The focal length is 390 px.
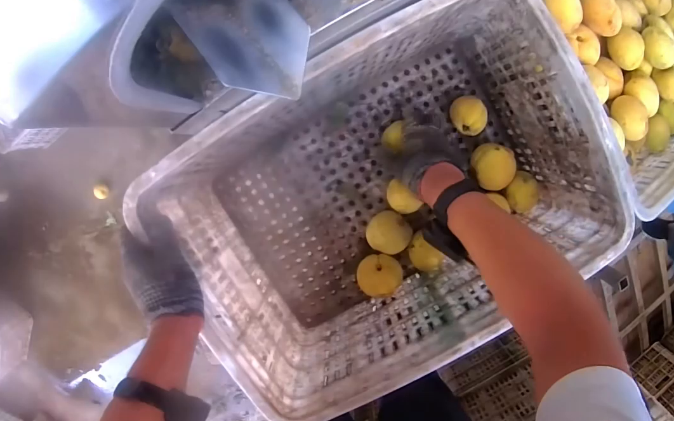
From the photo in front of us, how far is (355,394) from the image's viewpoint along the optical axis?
43.3 cm

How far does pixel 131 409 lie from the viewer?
0.27 meters

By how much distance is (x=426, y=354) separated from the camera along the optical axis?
43.5 centimetres

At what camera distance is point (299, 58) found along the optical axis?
300 millimetres

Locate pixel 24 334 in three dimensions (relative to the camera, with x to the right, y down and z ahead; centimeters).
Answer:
(-166.8, 61.7, 151.1)

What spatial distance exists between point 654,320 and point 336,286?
189.8cm

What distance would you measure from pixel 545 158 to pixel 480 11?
0.813 feet

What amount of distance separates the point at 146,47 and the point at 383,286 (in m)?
0.49

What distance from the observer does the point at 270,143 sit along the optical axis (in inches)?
25.99

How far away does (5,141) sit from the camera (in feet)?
3.80

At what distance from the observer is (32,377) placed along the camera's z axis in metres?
1.55

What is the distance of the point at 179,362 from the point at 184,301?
0.206ft

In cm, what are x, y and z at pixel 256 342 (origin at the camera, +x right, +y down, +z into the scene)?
(-10.8, 17.9, 50.1)

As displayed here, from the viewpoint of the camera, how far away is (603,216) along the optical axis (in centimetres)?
44.9

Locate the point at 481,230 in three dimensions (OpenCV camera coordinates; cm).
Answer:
(16.3, 1.9, 41.8)

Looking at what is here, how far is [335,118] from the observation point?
641 mm
